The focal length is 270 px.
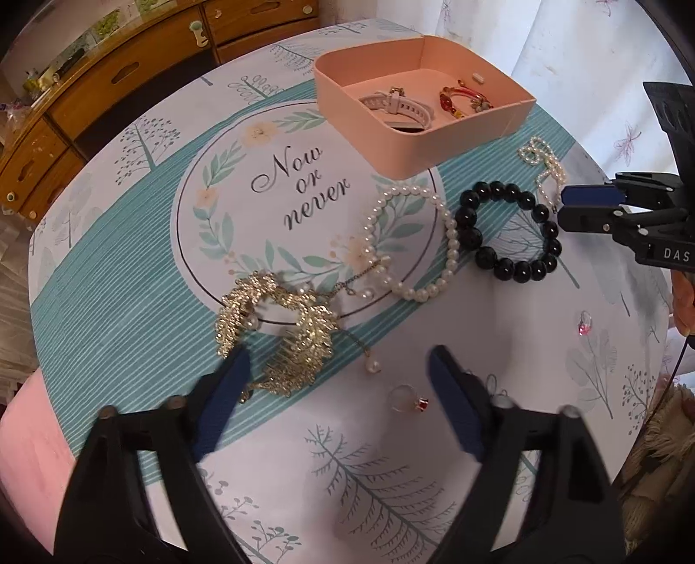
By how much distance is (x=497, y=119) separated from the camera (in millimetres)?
163

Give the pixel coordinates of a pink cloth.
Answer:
(26,434)

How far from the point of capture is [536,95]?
0.919ft

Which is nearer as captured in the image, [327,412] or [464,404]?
[464,404]

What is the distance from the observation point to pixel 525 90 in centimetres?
16.2

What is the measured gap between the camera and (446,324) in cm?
14.9

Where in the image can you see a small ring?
(408, 401)

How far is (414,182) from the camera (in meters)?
0.180

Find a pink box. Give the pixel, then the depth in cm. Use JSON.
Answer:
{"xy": [417, 143], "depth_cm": 14.4}

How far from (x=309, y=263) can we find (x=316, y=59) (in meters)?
0.168

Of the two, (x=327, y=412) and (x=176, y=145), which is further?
(x=176, y=145)

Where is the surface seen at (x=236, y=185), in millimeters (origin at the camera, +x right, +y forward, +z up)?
(-77, 180, 64)

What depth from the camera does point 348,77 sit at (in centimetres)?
20.6

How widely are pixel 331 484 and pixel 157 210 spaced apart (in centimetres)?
23.2

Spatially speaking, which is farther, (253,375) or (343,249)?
(343,249)

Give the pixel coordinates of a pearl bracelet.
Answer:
(413, 243)

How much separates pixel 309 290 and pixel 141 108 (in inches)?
32.30

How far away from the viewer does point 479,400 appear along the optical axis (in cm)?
6.9

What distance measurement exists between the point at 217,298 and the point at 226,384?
83mm

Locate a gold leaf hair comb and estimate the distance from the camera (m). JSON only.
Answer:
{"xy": [316, 334], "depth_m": 0.136}

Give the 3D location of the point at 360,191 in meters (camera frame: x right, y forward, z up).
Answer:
(0.014, 0.177, 0.056)

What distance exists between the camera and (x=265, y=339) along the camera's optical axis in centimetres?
14.7

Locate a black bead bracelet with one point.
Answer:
[506,230]
